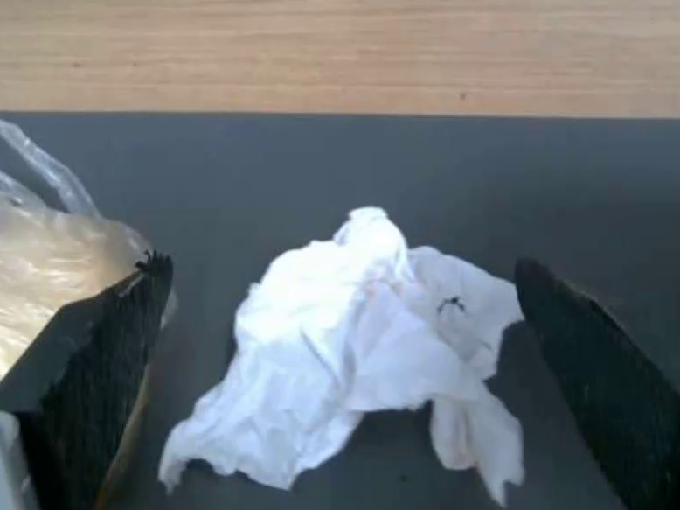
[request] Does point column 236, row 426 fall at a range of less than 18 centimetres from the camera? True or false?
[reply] True
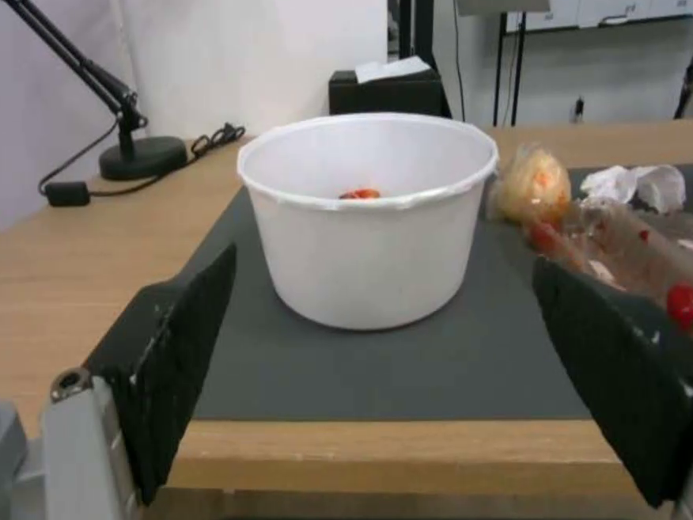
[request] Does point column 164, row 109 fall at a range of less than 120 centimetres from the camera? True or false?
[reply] True
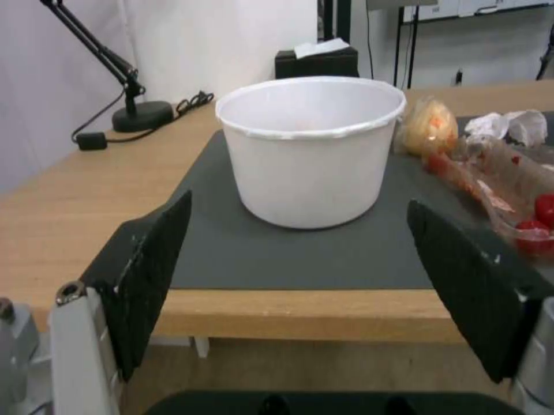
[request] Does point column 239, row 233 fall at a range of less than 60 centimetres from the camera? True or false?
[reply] True
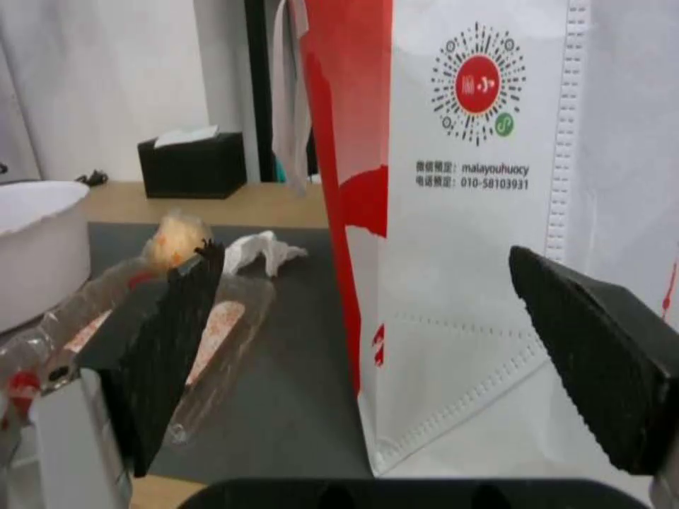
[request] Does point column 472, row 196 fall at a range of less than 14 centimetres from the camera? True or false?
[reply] False
